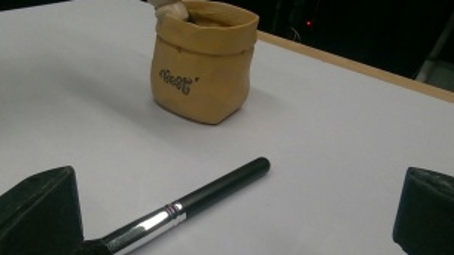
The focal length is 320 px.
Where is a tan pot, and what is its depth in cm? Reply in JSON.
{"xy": [203, 46], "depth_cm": 22.4}
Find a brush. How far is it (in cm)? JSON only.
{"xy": [100, 251], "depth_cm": 15.1}
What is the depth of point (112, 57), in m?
0.361
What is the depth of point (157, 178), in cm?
21.2
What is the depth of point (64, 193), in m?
0.073
